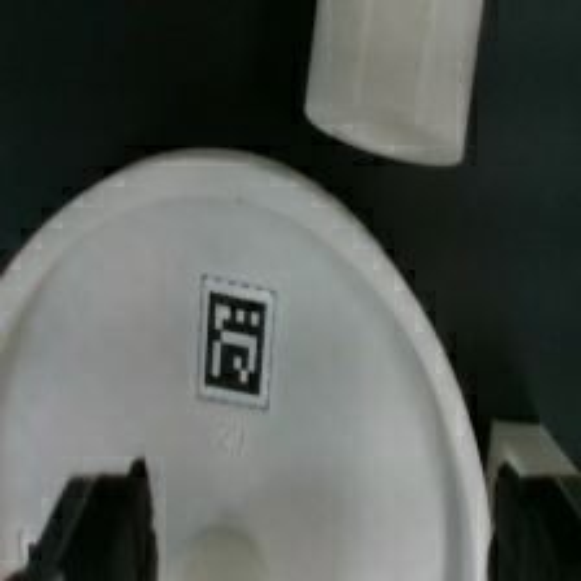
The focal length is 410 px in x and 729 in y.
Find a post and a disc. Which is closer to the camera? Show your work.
Post: pixel (395, 73), depth ~ 10.0 cm
Disc: pixel (156, 286), depth ~ 13.9 cm
Comparison: 10.0 < 13.9
Closer: post
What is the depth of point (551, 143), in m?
0.142
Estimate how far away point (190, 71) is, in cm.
13.3
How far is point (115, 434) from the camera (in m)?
0.146
